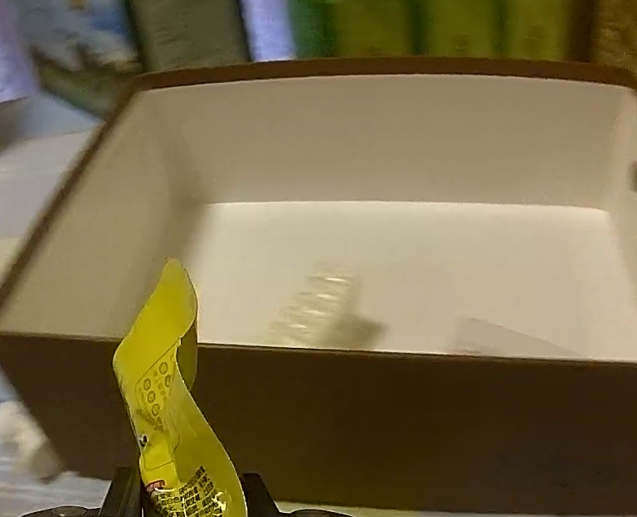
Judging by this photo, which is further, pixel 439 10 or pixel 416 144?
pixel 439 10

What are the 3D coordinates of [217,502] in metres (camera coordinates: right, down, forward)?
(-0.017, 0.044, 0.106)

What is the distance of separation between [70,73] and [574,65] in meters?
0.488

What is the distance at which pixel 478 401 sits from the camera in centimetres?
21.6

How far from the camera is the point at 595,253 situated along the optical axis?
41.1 centimetres

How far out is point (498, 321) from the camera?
1.222ft

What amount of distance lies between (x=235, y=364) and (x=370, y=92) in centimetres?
24.8

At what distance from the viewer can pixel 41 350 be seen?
22.9cm

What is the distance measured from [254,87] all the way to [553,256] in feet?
0.761

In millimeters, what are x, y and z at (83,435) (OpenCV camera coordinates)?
(-111, 84, 271)

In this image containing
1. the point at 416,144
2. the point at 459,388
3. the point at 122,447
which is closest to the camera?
the point at 459,388

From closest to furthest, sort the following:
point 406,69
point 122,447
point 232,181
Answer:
point 122,447 → point 406,69 → point 232,181

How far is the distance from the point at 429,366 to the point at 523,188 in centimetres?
27.6

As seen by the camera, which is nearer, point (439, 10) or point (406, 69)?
point (406, 69)

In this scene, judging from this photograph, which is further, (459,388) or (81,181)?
(81,181)

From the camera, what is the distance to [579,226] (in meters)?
0.432

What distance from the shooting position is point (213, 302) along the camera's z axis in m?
0.400

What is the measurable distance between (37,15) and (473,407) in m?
0.589

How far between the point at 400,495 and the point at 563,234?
0.795ft

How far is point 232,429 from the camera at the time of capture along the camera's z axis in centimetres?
24.8

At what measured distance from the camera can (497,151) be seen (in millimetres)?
423

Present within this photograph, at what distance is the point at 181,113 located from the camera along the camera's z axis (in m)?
0.426

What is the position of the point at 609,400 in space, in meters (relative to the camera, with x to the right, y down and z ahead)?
(0.109, 0.048, 0.208)
